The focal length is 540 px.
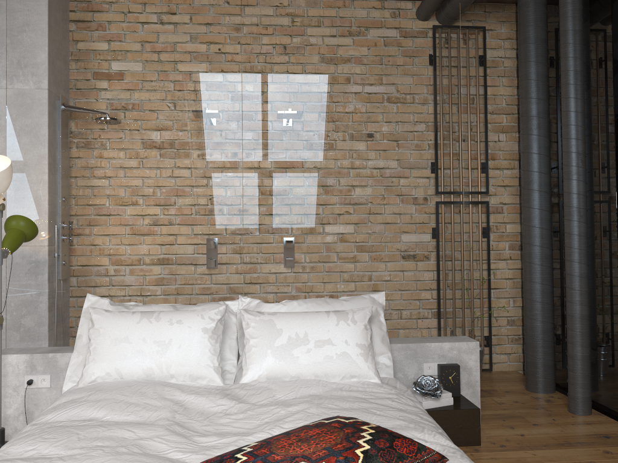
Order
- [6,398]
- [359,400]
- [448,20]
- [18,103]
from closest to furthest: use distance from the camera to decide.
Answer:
[359,400]
[6,398]
[18,103]
[448,20]

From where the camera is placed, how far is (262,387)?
2565 millimetres

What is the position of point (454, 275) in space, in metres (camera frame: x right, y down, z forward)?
(0.93, 0.28, 3.42)

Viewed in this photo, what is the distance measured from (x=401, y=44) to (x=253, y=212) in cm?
143

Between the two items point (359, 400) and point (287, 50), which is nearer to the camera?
point (359, 400)

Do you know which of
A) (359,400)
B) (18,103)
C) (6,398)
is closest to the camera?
(359,400)

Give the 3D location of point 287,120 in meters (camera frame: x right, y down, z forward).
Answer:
(-0.13, -0.69, 3.36)

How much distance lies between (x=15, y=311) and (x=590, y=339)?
3668 millimetres

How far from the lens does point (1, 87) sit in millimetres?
3829

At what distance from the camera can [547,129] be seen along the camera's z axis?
389cm

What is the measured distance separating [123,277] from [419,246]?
72.6 inches

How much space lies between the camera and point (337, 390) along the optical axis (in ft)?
8.26

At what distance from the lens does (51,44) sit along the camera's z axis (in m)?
3.25

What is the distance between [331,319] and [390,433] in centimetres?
120

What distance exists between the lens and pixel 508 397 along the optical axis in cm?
375

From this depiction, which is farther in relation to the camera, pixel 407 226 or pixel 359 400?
pixel 407 226

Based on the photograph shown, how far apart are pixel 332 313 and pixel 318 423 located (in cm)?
119

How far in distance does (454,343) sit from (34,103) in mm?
2909

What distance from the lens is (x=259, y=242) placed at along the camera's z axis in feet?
10.9

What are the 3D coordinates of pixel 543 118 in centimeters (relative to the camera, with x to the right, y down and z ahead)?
(170, -82, 388)

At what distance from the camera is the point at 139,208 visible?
327 cm

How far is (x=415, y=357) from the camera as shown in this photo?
10.4ft

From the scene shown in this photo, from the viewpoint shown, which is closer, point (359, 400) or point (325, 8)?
point (359, 400)
